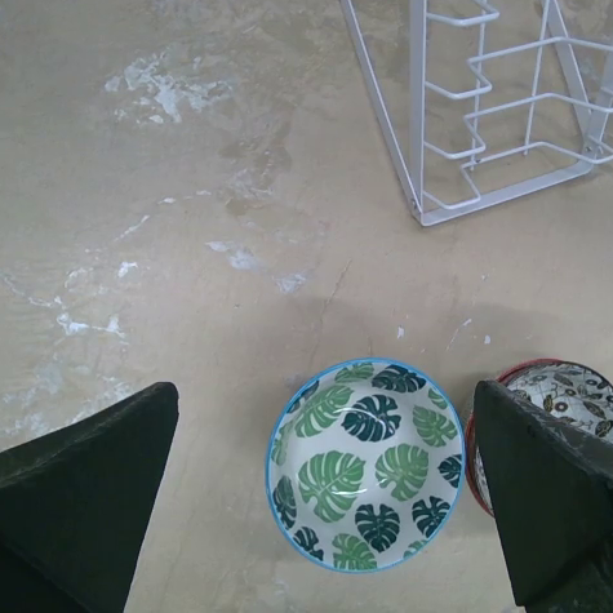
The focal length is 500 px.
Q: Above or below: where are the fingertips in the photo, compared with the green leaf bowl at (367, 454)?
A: above
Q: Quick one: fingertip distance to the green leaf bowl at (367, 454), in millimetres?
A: 201 millimeters
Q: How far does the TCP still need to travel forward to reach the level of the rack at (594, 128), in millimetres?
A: 275 millimeters
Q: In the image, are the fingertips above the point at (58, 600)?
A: yes
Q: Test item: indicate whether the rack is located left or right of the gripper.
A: right
